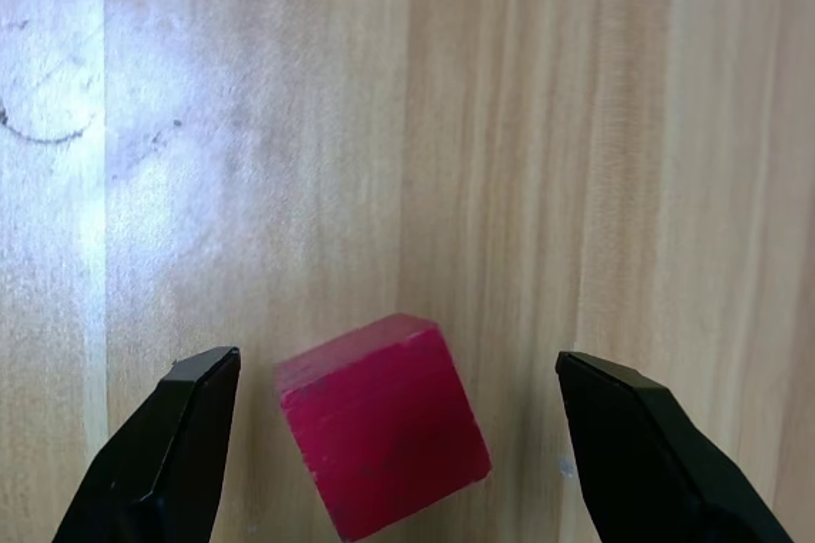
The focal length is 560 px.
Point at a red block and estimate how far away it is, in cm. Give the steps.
Pixel: (376, 406)
Opposite edges: (303, 457), (461, 390)
Size in the image = √((461 - 303)² + (457 - 390)²) = 172 px
Actual size ≈ 3.6 cm
Depth = focal length × actual size / size in the image = 560 × 3.6 / 172 = 11.7 cm
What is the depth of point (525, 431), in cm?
17.3
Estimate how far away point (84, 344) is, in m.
0.151
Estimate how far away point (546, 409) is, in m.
0.173
